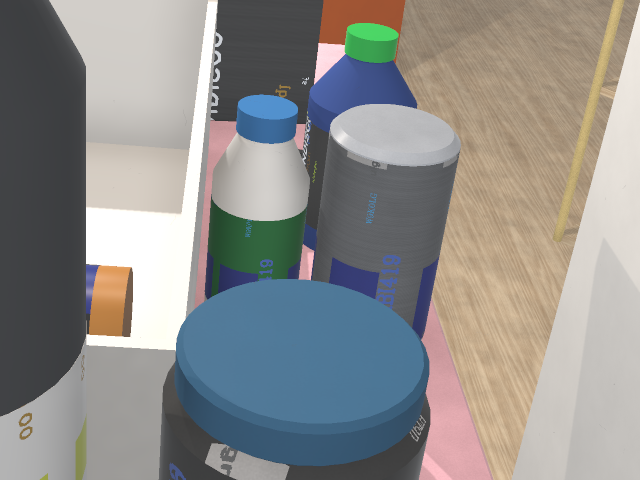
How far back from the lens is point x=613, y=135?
Around 1050 millimeters.
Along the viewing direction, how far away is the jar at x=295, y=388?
Around 292 millimeters.
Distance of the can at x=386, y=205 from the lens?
Around 514 millimeters.
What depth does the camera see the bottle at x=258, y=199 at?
Around 523 millimeters.
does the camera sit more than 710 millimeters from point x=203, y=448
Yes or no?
No.
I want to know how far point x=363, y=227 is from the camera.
Around 523 millimeters.
